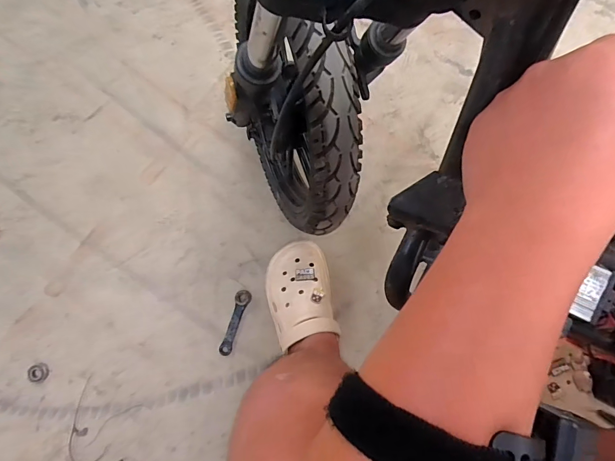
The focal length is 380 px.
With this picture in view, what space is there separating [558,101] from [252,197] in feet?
2.04

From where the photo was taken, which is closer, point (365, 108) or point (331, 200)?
point (331, 200)

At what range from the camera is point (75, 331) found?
742mm

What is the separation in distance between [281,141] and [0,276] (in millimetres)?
647

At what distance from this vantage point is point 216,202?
754mm

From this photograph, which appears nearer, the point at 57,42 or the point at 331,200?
the point at 331,200

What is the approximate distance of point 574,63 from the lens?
173 millimetres

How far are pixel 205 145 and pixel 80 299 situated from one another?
0.38 m

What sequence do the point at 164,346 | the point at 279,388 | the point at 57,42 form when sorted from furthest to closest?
1. the point at 57,42
2. the point at 164,346
3. the point at 279,388

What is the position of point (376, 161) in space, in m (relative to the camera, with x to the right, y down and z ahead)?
(0.140, -0.140, 0.759)

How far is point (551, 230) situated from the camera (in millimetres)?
155

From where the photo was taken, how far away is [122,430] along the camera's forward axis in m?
0.71

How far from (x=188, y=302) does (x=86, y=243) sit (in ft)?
0.78

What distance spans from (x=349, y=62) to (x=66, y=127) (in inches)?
26.60

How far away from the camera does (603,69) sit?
0.542 feet

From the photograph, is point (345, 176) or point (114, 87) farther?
point (114, 87)

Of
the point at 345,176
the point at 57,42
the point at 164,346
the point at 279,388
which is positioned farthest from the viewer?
the point at 57,42

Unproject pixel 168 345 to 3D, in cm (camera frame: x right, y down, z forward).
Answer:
(-25.9, 21.5, 72.1)

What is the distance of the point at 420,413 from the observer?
0.14m

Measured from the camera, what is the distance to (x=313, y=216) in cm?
50.2

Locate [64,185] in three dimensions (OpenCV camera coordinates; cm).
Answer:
(-47.7, -8.9, 76.6)

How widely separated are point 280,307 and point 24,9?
811mm

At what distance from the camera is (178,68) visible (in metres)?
0.79
